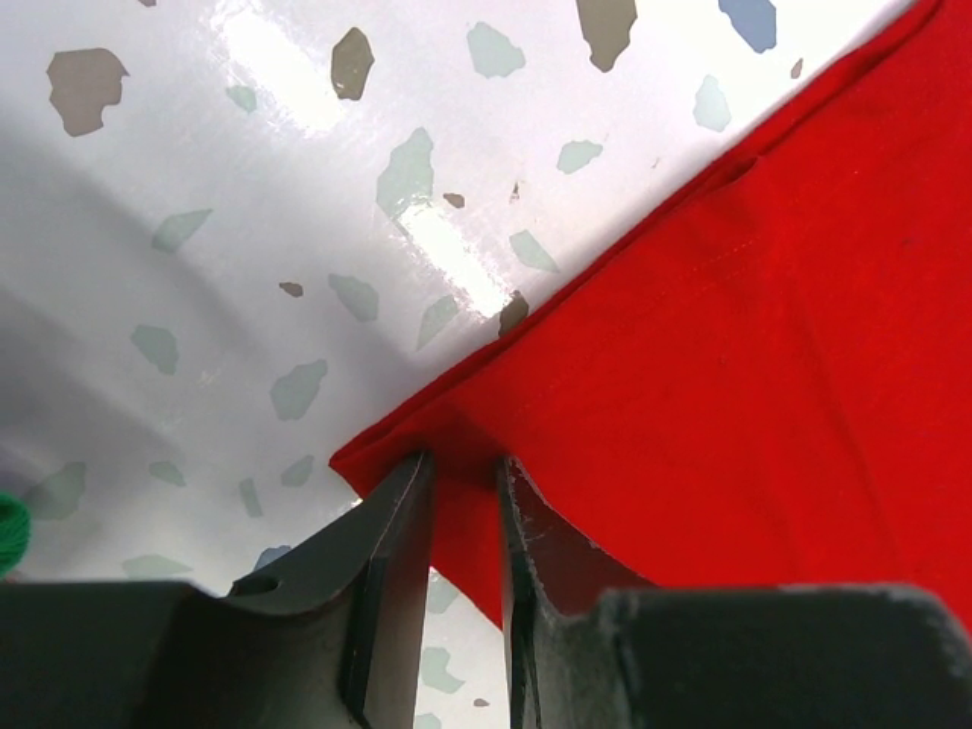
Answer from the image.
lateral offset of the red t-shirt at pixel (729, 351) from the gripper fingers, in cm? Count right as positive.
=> +7.4
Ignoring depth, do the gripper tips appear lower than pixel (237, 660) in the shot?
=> no
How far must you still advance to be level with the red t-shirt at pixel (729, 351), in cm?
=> 3.4
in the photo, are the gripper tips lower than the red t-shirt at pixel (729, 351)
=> yes
